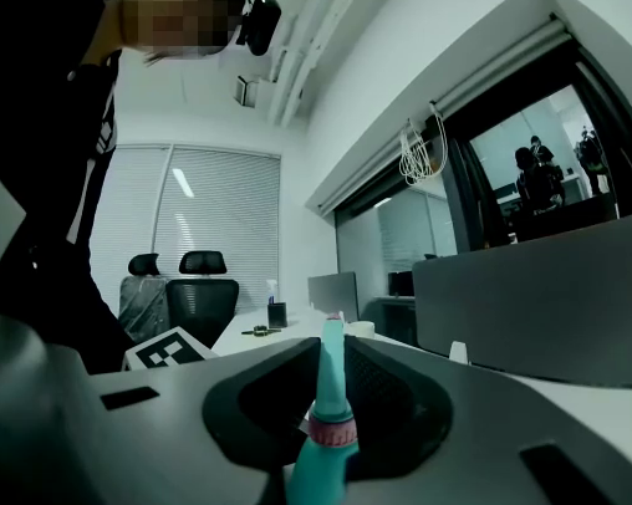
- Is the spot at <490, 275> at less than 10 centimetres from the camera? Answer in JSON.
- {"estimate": false}
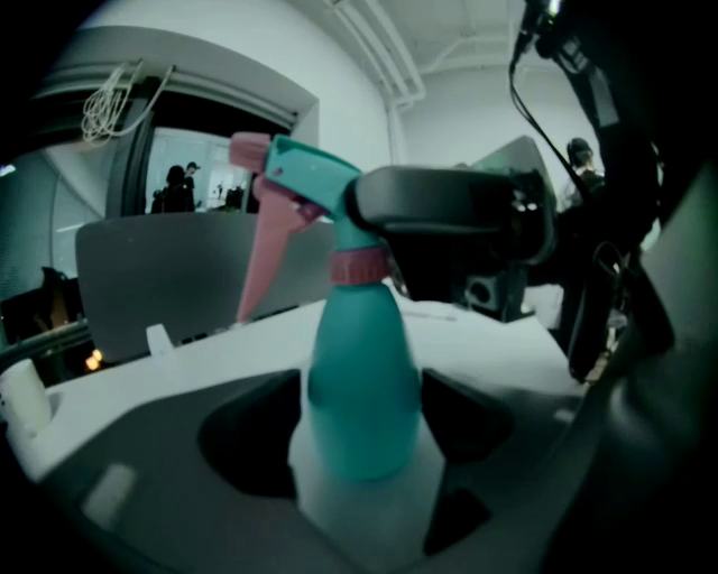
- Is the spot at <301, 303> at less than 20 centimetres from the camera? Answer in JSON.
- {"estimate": false}
